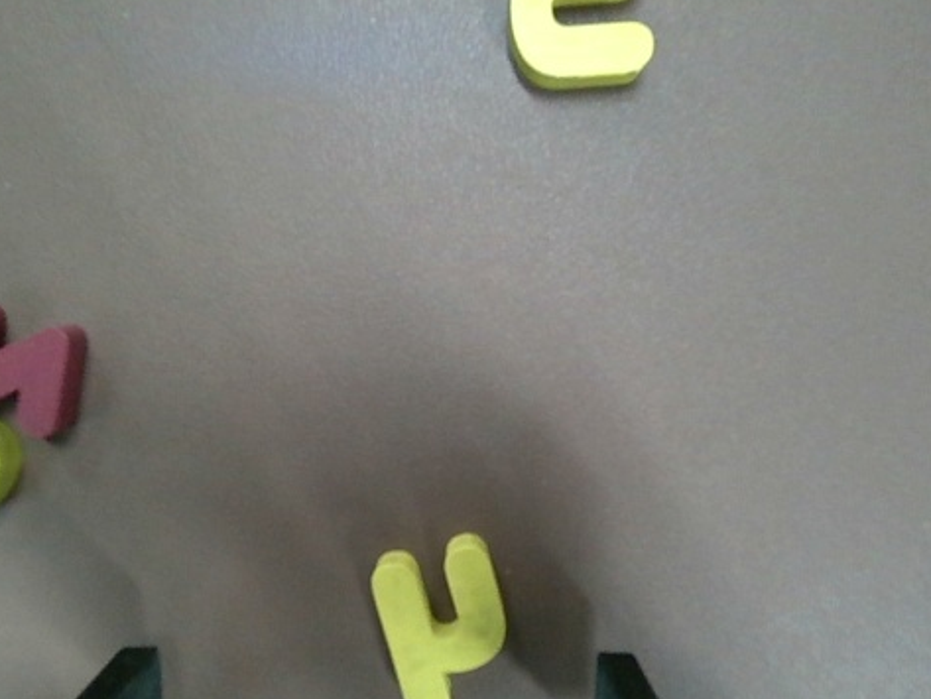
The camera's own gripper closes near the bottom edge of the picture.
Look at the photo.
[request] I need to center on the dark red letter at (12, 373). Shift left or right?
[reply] Should be left.
